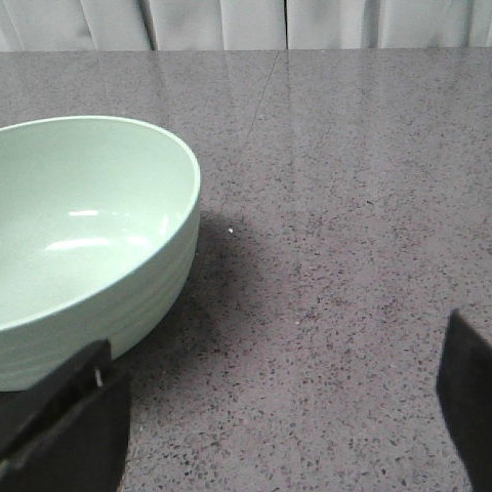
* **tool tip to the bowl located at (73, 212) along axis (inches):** 10.3
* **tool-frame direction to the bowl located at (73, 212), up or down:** down
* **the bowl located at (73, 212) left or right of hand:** left
